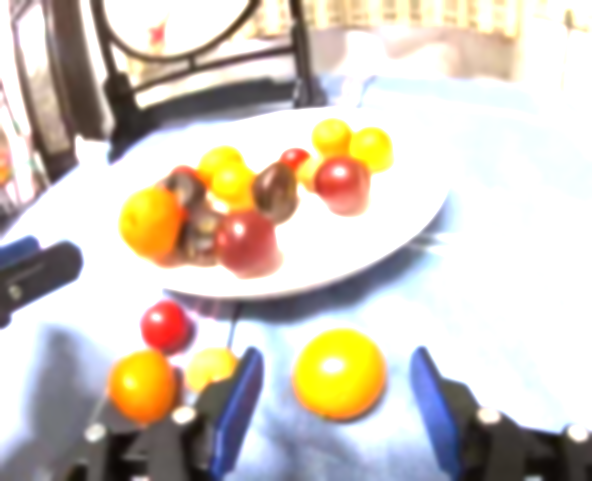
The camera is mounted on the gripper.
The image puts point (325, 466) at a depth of 108 millimeters.
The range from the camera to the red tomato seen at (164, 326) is 161 millimeters.
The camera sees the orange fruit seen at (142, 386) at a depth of 127 millimeters.
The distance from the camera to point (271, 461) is 114 millimeters.
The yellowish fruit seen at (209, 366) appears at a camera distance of 135 millimeters.
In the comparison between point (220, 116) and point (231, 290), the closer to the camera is point (231, 290).
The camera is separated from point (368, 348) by 117 millimeters.
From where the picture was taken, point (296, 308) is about 176 millimeters away.
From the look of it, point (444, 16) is 632 millimeters from the camera.
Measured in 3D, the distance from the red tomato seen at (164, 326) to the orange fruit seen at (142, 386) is 40 millimeters.
